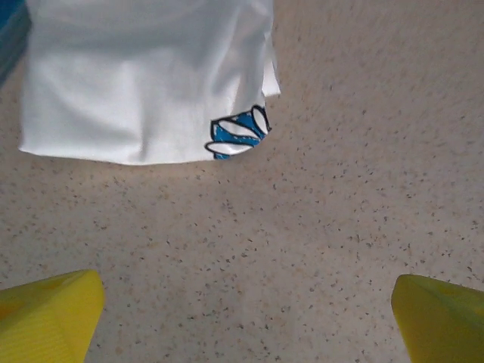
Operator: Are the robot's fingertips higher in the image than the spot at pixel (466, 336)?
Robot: Yes.
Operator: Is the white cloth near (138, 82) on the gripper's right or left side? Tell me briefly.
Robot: The white cloth? left.
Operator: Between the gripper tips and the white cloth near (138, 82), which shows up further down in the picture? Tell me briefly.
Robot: In the picture, the gripper tips appear further down.
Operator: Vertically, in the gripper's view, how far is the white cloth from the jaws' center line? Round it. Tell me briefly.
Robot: Just 0.04 m up.
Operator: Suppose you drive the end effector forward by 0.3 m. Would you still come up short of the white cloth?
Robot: No
